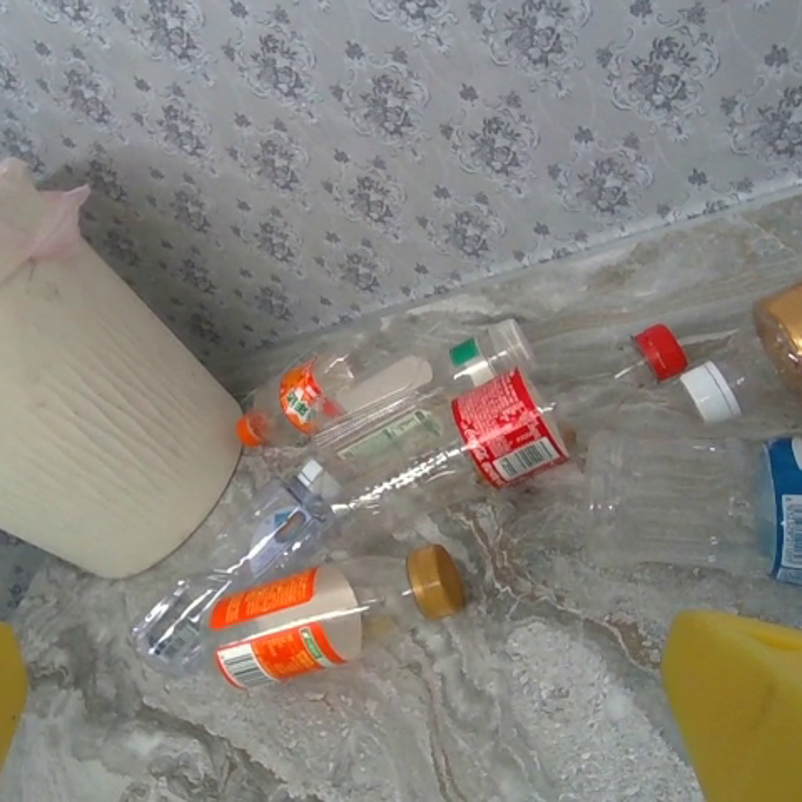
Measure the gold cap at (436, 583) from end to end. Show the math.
True size ≈ 3.8 cm
Opposite edges: (424, 547), (447, 615)
Size in pixels = √((447 − 424)² + (615 − 547)²) = 72 px
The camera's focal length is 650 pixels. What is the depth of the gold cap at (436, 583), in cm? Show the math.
Depth = focal length × true size ÷ size in pixels = 650 × 3.8 ÷ 72 = 34.3 cm
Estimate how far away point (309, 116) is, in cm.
50.9
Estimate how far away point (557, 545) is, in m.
0.366
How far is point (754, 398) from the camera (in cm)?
35.0
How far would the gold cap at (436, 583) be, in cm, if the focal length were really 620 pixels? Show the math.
Depth = focal length × true size ÷ size in pixels = 620 × 3.8 ÷ 72 = 32.7 cm
